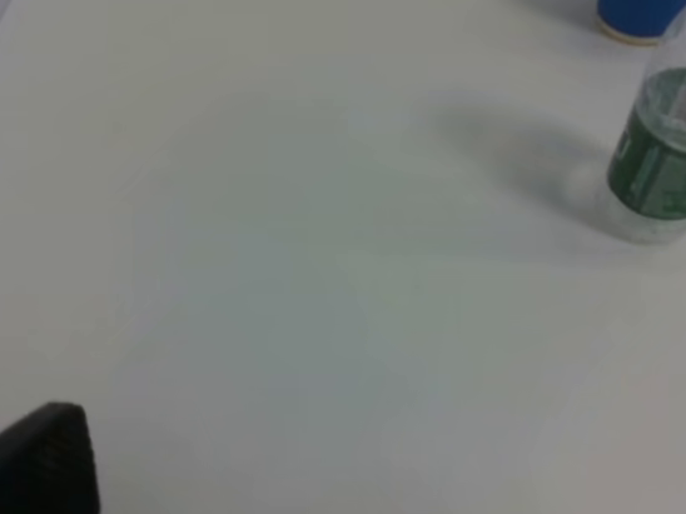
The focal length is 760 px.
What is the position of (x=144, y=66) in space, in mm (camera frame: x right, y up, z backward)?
(-131, 126, -513)

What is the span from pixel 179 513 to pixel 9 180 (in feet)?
0.76

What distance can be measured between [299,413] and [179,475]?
0.191ft

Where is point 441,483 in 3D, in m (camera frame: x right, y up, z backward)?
(0.042, -0.097, -0.323)

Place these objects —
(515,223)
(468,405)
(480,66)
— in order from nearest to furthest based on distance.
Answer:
(468,405) → (515,223) → (480,66)

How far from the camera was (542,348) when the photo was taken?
1.206 feet

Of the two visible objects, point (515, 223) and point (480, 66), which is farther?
point (480, 66)

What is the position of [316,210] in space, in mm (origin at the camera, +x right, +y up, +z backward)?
(-15, 26, -428)

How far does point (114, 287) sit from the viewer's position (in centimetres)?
39.1

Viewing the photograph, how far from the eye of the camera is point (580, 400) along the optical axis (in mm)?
349

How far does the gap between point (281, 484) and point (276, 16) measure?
1.159 feet

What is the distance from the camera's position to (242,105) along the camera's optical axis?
0.49m

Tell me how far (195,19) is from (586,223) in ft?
1.02

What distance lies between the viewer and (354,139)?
0.47 metres

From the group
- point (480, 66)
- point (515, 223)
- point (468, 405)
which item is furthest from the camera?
point (480, 66)

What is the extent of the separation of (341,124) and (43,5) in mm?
249

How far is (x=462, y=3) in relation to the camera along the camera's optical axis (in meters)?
0.56

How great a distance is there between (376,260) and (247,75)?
17.9 cm

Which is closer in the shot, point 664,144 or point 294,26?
point 664,144

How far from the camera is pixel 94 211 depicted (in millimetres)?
426

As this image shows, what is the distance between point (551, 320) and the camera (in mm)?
378

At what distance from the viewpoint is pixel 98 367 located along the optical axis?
360mm
